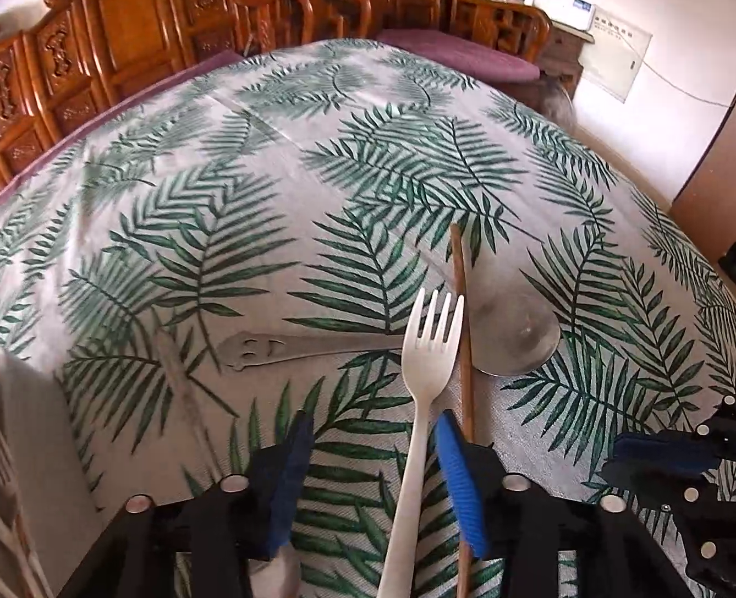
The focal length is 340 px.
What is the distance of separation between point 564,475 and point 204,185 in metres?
0.293

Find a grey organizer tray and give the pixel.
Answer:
(7,455)

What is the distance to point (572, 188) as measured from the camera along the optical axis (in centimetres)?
24.4

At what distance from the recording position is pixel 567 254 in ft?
0.653

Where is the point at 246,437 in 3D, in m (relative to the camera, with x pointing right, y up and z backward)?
(-0.053, -0.058, -0.130)

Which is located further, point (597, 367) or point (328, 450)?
point (597, 367)

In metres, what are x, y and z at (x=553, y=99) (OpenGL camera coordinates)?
(0.843, 0.962, -1.208)

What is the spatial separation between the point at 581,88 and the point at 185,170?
5.854ft

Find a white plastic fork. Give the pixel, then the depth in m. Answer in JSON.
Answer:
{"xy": [417, 428], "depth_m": 0.133}

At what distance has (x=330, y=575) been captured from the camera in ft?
0.325

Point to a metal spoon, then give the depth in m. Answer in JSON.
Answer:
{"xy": [514, 328], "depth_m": 0.162}

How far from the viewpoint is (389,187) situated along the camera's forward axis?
0.223 metres

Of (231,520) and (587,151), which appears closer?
(231,520)

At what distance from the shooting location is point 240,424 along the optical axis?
133 mm

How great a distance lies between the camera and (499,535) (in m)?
0.057

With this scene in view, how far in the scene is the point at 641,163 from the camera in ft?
3.626

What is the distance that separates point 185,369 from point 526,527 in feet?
0.509

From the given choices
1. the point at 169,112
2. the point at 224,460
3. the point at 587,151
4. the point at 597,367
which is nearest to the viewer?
the point at 224,460

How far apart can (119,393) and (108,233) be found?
0.457 ft

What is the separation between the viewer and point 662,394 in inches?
5.61

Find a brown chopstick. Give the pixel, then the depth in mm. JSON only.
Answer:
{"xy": [463, 355], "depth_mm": 151}
